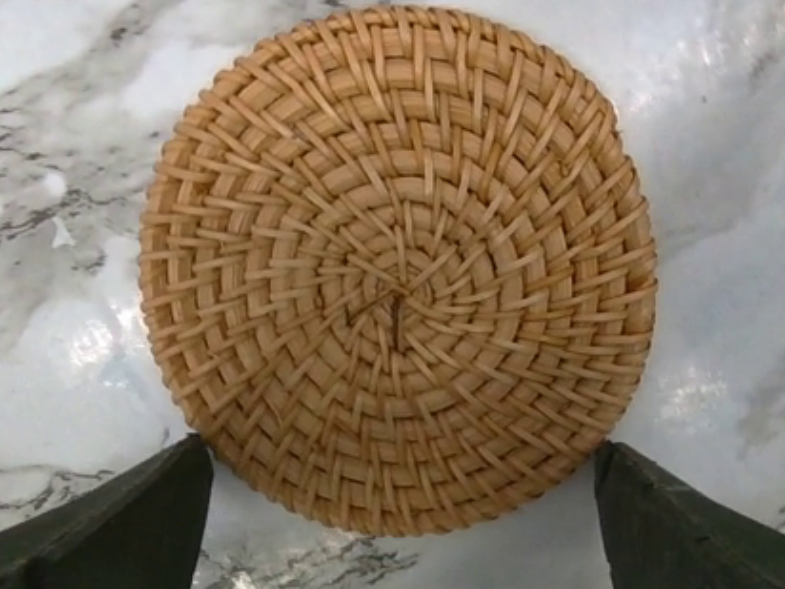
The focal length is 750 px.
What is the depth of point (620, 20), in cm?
13.1
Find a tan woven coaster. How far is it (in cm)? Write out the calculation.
Location: (397, 244)
Edge pixels: (398, 8), (398, 534)
Span in pixels = 534 - 8 = 526 px
True span ≈ 9.6 cm
Distance from the camera = focal length · true span / span in pixels = 750 · 9.6 / 526 = 13.7 cm
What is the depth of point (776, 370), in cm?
14.6
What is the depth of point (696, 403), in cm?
14.9
